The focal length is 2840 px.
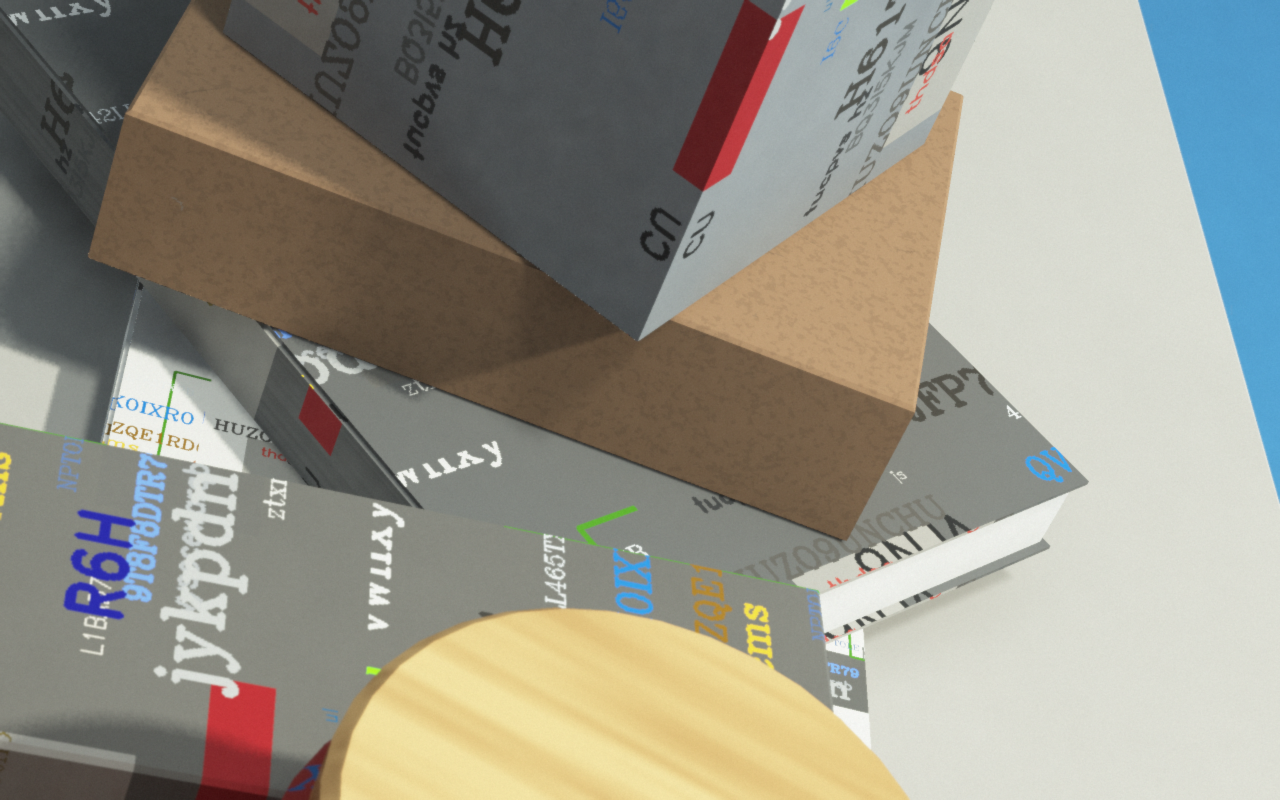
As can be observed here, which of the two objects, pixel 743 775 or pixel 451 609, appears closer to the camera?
pixel 743 775

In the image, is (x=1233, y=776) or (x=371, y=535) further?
(x=1233, y=776)

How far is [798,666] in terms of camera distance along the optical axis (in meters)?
0.449

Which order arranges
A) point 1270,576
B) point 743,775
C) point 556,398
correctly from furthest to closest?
point 1270,576 → point 556,398 → point 743,775

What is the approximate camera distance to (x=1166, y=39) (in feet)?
6.947

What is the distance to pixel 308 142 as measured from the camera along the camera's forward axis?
536mm

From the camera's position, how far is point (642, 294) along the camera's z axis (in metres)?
0.517

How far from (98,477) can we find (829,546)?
0.176 m

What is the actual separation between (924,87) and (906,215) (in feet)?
0.087

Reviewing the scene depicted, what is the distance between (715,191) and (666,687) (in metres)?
0.167

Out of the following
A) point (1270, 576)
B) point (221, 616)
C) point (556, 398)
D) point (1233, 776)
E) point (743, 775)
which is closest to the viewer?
point (743, 775)

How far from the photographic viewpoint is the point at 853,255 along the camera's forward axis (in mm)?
566

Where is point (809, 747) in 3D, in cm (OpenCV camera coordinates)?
(2.1, 4.4, 35.6)

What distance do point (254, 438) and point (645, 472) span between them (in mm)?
77

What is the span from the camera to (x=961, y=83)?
768mm

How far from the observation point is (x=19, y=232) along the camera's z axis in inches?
23.67

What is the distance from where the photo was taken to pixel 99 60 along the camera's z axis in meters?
0.595

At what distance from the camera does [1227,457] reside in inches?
26.86

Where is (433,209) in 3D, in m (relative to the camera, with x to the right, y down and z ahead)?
(-0.039, -0.036, 0.533)

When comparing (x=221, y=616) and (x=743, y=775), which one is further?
(x=221, y=616)

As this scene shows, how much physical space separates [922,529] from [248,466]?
135 mm

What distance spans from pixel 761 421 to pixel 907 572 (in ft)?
0.175

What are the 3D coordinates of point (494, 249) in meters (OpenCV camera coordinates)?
(-0.027, -0.028, 0.531)
